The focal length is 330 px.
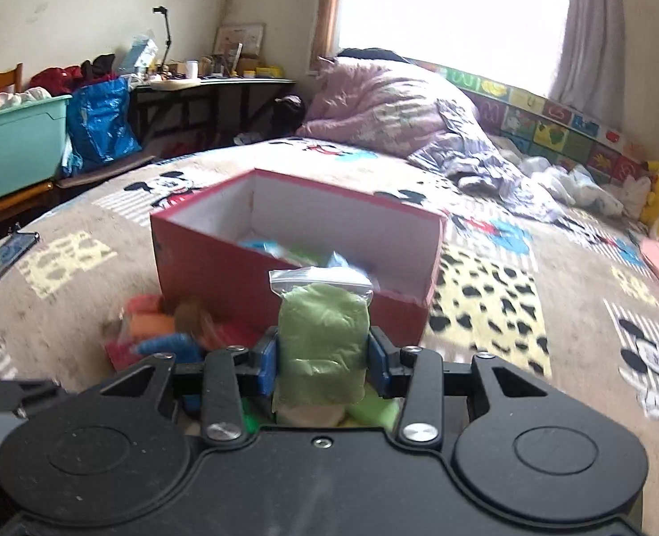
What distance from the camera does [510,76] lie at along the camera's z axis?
1.26 meters

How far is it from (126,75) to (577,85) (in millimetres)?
2007

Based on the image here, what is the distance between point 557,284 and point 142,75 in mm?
1724

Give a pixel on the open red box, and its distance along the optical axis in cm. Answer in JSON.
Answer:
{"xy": [214, 265], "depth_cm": 27.6}

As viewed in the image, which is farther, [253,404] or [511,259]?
[511,259]

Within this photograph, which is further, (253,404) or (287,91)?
(287,91)

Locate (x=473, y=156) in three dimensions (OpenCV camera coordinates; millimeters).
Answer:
(472, -360, 965)

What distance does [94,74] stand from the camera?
90.9 centimetres

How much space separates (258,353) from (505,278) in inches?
19.55

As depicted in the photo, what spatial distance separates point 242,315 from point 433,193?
2.167 feet

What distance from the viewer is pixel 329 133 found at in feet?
3.81

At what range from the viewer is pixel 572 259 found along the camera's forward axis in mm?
599

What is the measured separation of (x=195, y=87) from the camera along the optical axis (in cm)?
116.2

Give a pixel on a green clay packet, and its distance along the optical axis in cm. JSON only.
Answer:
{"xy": [323, 340], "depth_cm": 12.0}

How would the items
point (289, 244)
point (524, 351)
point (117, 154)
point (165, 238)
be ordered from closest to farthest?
1. point (165, 238)
2. point (524, 351)
3. point (289, 244)
4. point (117, 154)

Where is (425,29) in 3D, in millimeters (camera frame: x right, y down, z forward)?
(509, -1238, 1348)

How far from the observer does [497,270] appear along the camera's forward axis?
505 millimetres

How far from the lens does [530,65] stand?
46.56 inches

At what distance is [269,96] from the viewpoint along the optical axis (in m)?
1.81
